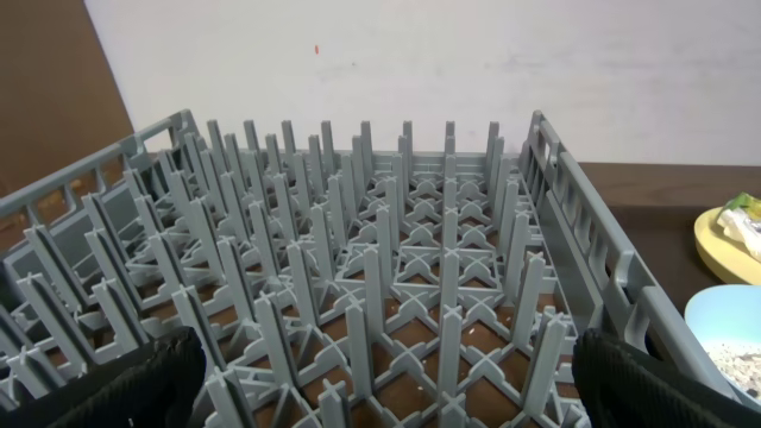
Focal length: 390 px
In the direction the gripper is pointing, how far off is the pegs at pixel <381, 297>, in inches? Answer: 6.1 inches
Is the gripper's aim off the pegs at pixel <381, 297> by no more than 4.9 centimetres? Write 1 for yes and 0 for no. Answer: 0
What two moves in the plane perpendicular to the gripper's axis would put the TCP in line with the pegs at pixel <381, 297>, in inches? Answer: 0.1 inches to the left, then 4.1 inches down
